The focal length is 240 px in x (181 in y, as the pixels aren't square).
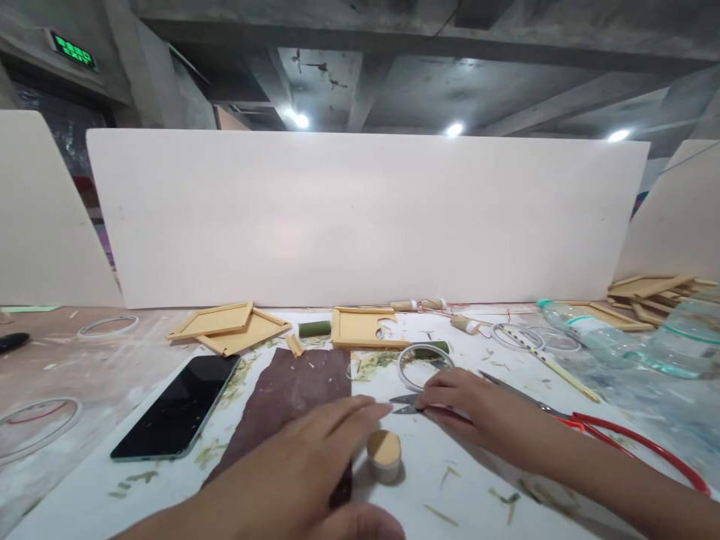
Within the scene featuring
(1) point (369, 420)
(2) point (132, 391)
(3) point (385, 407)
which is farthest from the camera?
(2) point (132, 391)

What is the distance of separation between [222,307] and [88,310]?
32.8 cm

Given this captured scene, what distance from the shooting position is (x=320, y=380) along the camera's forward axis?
13.67 inches

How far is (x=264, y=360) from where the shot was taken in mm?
383

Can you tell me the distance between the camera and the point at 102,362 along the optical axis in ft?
1.261

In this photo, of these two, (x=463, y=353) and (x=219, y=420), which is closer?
(x=219, y=420)

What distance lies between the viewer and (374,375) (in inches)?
14.22

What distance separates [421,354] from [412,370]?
1.57 inches

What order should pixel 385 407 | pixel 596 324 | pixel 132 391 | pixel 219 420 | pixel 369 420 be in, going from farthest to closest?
1. pixel 596 324
2. pixel 132 391
3. pixel 219 420
4. pixel 385 407
5. pixel 369 420

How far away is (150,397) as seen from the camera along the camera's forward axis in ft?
1.014

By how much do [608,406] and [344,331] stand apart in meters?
0.393

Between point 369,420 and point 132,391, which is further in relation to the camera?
point 132,391

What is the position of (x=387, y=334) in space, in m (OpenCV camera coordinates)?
(0.052, 0.165, 0.462)

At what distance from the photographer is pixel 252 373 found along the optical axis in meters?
0.354

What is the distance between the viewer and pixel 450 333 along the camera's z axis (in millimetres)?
487

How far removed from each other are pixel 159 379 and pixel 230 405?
0.145 m

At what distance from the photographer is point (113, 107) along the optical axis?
5.909 ft

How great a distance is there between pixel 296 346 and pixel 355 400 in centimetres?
20.6

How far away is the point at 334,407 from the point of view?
222 millimetres

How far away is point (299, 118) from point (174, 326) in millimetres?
5227

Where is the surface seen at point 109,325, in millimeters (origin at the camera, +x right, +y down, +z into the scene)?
(-528, 154, 479)

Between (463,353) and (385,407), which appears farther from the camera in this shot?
(463,353)

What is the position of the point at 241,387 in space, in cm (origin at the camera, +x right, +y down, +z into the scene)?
(-16.7, 21.9, 32.9)
